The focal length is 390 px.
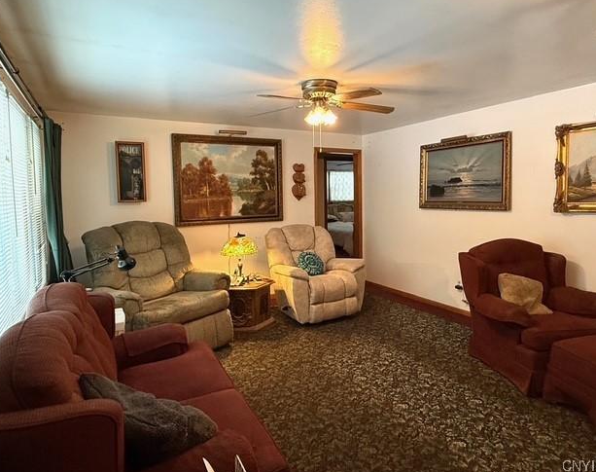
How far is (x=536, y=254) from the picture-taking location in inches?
134

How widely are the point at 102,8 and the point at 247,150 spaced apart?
3.12 meters

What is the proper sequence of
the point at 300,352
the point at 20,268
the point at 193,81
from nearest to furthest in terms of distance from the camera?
the point at 20,268, the point at 193,81, the point at 300,352

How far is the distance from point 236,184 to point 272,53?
2616mm

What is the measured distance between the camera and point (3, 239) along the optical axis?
1.99m

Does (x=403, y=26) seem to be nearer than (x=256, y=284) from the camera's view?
Yes

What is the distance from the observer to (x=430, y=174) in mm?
4713

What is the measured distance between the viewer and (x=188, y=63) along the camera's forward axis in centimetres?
253

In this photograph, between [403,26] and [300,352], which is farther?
[300,352]

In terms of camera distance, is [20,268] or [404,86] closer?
[20,268]

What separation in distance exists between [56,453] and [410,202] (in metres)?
4.65

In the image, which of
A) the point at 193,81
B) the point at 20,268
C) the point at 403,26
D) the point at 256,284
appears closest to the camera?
the point at 403,26

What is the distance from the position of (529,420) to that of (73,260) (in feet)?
13.9

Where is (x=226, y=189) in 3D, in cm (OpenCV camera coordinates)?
(-90, -58, 480)

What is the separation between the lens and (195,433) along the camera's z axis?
1.29 metres

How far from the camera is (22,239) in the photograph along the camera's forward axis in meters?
2.46

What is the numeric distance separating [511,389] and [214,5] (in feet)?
10.1

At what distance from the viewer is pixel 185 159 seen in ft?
14.8

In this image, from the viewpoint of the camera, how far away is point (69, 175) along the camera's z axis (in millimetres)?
3991

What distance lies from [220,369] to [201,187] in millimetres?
2903

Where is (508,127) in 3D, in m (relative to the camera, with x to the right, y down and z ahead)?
(2.10, -1.08, 3.85)

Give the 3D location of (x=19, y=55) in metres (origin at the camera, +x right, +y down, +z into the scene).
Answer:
(-1.70, -1.10, 2.35)

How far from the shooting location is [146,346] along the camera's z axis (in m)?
2.29
